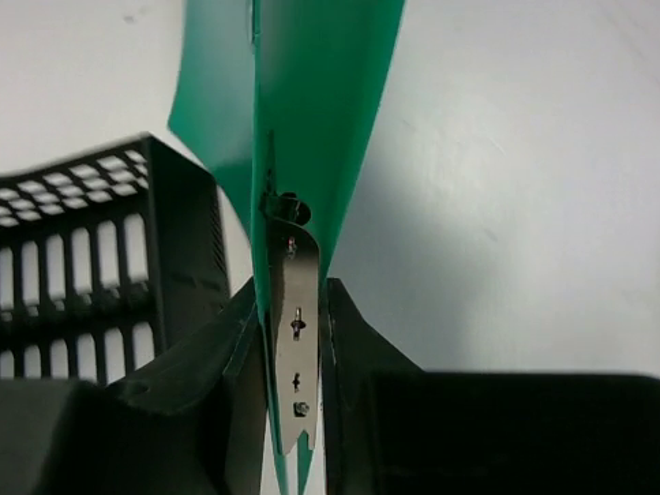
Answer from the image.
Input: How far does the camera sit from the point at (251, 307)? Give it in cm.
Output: about 11.6 centimeters
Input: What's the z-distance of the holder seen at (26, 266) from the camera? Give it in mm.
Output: about 389 millimeters
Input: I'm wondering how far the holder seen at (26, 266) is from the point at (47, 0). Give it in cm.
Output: about 23.5 centimeters
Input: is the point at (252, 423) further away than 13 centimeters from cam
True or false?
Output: false
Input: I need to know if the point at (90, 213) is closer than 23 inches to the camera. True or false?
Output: true
